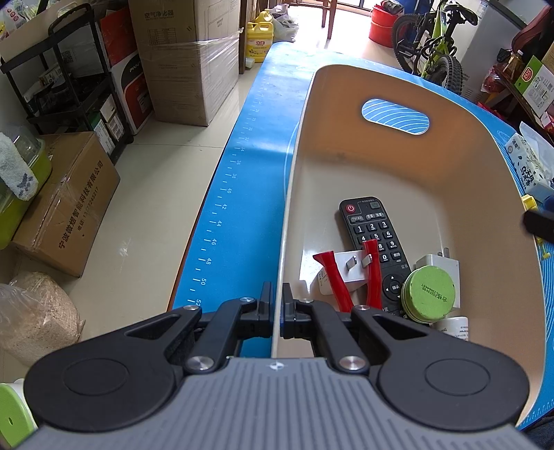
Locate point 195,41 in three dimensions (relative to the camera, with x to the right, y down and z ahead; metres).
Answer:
(-0.251, -0.558, 0.599)

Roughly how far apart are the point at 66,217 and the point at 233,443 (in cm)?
74.5

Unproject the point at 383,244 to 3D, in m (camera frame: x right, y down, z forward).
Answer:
(0.094, 0.016, 0.220)

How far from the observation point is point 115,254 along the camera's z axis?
2.131ft

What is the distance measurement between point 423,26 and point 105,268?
1.75m

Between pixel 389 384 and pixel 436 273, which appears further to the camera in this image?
pixel 436 273

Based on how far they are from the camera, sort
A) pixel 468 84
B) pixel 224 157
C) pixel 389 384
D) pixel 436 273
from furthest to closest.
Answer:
pixel 468 84 → pixel 224 157 → pixel 436 273 → pixel 389 384

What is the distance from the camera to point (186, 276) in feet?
0.69

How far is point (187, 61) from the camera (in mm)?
667

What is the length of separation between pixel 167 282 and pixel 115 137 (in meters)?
0.58

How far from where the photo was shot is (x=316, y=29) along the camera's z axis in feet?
5.17

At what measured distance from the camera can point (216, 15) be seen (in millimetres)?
614

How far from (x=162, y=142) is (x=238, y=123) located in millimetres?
722

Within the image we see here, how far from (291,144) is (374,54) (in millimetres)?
1794

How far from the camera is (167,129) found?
0.91 meters

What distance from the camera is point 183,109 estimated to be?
0.86 m

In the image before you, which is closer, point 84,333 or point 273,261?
point 273,261

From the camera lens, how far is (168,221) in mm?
718

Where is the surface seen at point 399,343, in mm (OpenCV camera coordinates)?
(35, 34, 63)

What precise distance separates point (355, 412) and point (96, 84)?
94.6 cm

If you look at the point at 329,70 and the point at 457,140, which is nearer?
the point at 329,70

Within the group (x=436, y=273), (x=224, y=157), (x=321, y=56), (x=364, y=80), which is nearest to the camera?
(x=436, y=273)

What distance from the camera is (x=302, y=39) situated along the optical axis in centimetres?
142.8
